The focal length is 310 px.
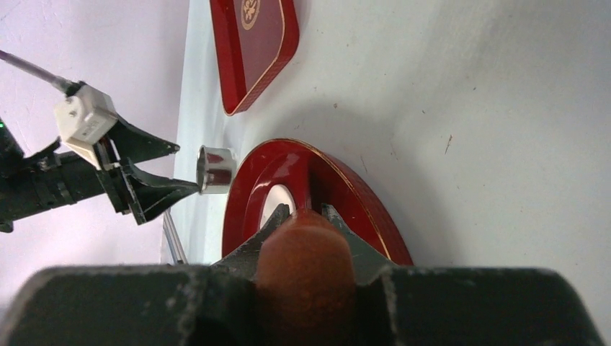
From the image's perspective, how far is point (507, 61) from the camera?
0.15 meters

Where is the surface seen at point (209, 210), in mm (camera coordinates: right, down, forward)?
(-171, 62, 535)

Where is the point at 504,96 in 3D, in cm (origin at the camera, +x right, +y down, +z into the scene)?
(9.5, -3.7, 14.9)

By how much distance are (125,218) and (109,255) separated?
0.13 metres

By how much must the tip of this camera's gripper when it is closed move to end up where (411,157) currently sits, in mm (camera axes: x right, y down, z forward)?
(65, -28, 44)

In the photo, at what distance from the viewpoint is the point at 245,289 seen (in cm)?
4.3

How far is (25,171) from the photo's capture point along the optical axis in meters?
0.31

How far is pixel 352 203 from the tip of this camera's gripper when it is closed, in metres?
0.09

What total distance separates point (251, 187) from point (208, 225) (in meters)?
0.22

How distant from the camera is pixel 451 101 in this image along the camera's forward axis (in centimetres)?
17.1

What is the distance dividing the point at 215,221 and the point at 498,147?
0.44 m

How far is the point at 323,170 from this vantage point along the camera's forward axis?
0.25 m

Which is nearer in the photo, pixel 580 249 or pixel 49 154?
pixel 580 249

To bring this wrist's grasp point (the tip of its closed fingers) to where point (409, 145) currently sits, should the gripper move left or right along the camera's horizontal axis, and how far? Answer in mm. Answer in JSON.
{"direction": "right", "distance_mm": 64}

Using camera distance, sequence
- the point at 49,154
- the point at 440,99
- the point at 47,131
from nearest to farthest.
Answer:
the point at 440,99 → the point at 49,154 → the point at 47,131

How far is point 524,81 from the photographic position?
0.14 m

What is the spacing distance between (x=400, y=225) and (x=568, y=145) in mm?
98

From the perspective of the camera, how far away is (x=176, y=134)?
0.79 meters

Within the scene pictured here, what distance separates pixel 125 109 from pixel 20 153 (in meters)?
0.44

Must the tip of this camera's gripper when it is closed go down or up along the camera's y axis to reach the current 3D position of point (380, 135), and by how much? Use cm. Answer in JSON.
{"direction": "up", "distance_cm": 4.4}

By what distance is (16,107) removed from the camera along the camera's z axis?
1.959ft

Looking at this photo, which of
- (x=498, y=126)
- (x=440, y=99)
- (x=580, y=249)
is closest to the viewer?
(x=580, y=249)

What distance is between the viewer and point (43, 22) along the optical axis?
56.0 cm

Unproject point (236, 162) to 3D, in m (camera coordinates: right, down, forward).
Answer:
(-0.098, -0.016, 0.427)

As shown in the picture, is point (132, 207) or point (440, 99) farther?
point (132, 207)

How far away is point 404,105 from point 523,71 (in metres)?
0.07

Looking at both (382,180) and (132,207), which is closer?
(382,180)
